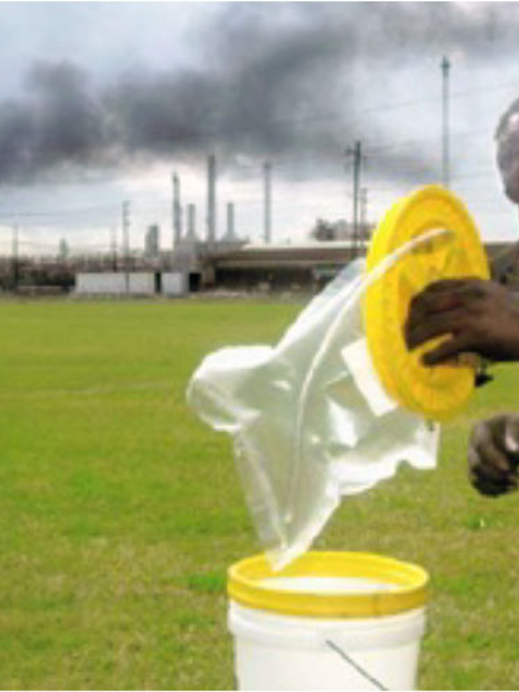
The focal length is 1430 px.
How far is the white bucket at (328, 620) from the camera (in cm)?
271.5
